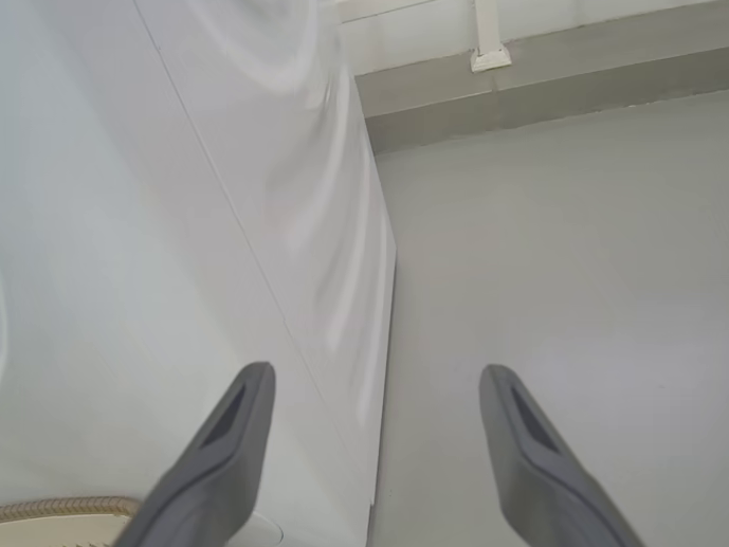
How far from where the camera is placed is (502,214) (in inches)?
30.68

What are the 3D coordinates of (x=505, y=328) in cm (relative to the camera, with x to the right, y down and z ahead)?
(16.1, 6.4, 60.2)

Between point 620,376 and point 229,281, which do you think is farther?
point 620,376

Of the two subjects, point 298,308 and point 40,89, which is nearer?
point 40,89

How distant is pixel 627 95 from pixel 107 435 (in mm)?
945

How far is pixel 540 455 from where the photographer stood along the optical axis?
0.08m

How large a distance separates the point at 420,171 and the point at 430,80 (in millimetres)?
232

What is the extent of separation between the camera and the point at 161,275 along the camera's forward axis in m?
0.22

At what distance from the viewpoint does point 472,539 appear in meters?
0.42

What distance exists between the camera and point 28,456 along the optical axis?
1.114ft

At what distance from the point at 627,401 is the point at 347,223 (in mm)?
315

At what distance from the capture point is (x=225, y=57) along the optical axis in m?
0.28

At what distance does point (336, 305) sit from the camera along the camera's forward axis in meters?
0.42

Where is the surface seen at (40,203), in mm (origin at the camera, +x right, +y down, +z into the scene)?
(-128, -27, 208)

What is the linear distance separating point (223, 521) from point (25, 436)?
1.061 ft

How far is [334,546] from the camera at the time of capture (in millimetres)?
399

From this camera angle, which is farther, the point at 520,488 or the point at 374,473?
the point at 374,473

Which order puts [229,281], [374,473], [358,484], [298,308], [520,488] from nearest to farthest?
1. [520,488]
2. [229,281]
3. [298,308]
4. [358,484]
5. [374,473]

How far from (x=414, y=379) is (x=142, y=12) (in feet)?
1.47

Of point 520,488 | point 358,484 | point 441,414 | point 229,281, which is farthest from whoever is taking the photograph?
point 441,414

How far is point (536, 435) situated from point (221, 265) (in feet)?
0.61

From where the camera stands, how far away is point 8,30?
0.17m

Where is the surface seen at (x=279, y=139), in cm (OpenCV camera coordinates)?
(-5.4, -8.4, 34.1)
